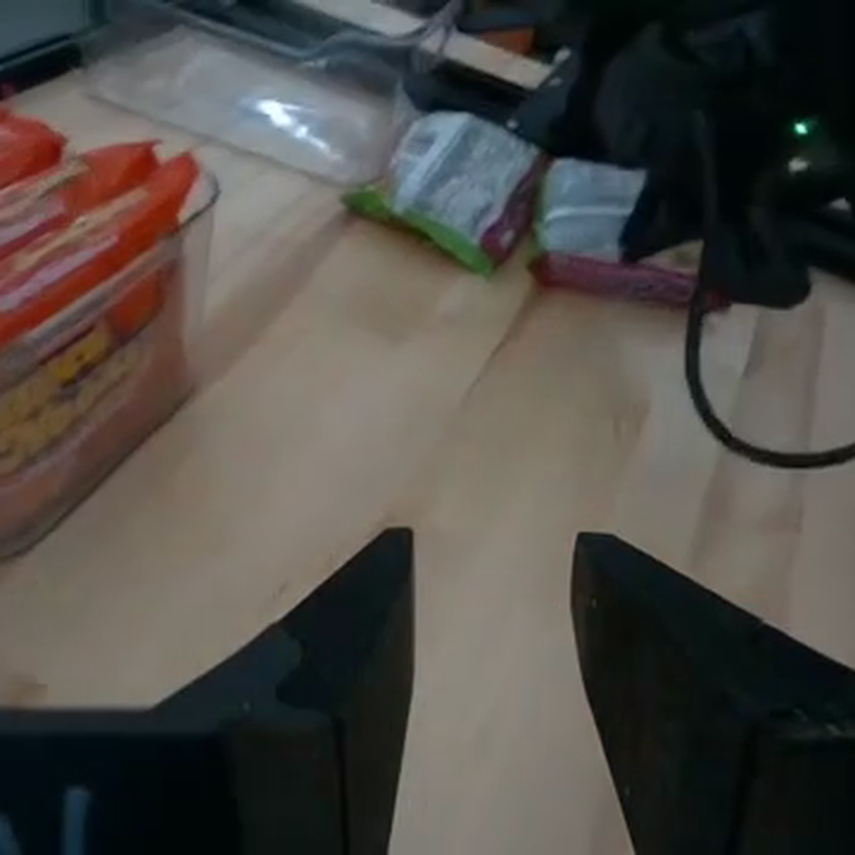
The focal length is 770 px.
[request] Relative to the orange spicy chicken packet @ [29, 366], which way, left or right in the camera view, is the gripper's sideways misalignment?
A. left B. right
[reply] B
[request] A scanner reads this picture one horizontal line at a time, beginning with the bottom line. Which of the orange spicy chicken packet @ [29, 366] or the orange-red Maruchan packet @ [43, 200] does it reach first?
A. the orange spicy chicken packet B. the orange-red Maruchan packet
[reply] A
